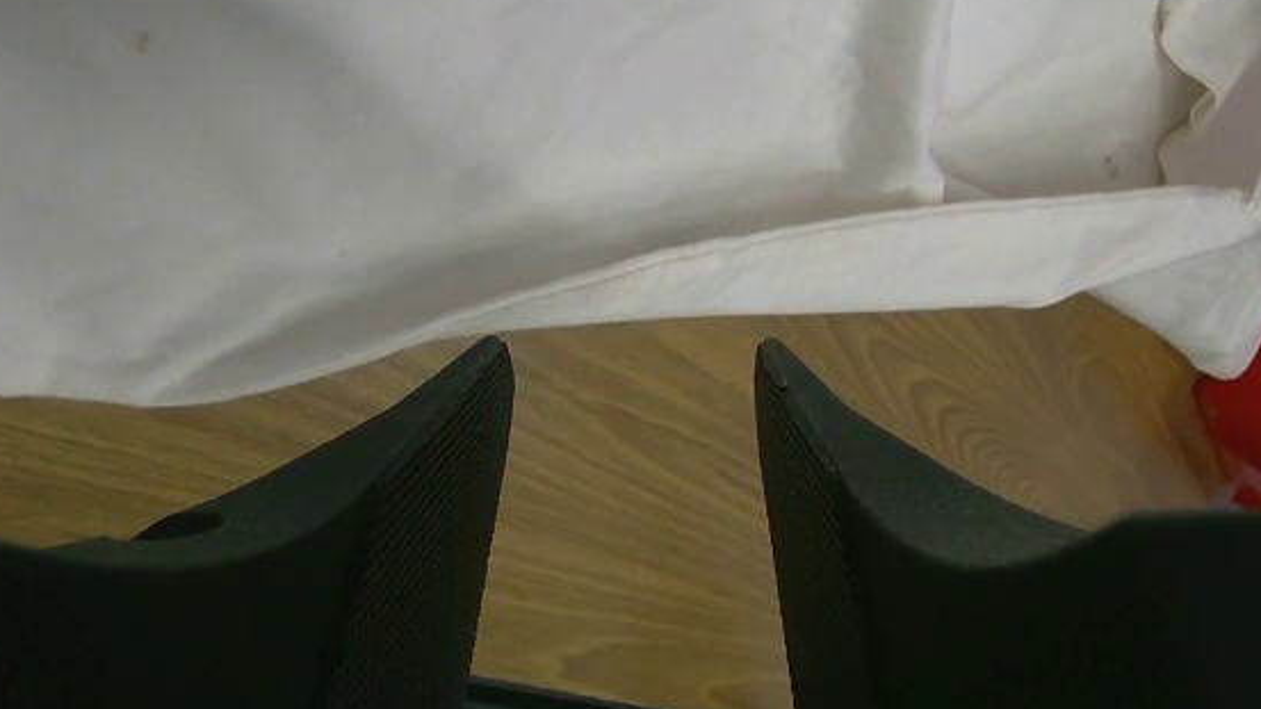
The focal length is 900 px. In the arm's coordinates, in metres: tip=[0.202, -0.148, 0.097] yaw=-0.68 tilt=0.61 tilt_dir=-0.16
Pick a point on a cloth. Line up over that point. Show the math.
Cloth: at (372, 23)
Going straight down, the gripper lands at: (447, 158)
Error right in the picture: about -0.012 m
Error up in the picture: about 0.035 m
Picture right, in the arm's axes = (cos(yaw), sin(yaw)) = (cos(-0.68), sin(-0.68)) = (0.778, -0.629)
Picture up, in the arm's axes = (-sin(yaw), cos(yaw)) = (0.629, 0.778)
Move = error right * picture right + error up * picture up = -0.012 * (0.778, -0.629) + 0.035 * (0.629, 0.778) = (0.013, 0.035) m
Target = tip + move = (0.202, -0.148) + (0.013, 0.035) = (0.215, -0.113) m
Length of the move = sqrt(0.013^2 + 0.035^2) = 0.037 m
Lined up already (within 0.02 m)? 0.037 >= 0.02, so no
